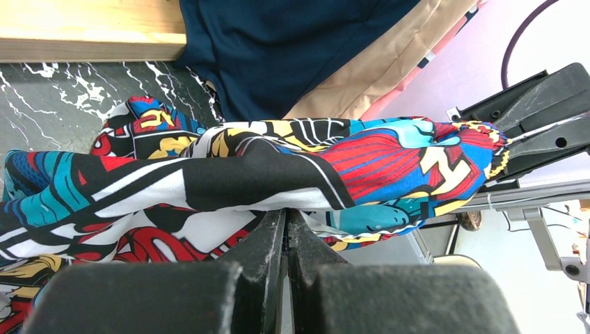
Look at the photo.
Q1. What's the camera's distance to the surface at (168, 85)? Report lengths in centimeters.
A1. 46.7 cm

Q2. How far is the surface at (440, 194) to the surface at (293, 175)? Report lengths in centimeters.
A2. 8.0 cm

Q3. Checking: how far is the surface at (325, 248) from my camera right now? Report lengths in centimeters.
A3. 8.5 cm

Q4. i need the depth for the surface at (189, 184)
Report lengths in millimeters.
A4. 95 mm

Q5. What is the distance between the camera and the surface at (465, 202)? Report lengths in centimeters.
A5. 15.3 cm

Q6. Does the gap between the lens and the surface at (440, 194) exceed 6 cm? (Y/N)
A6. Y

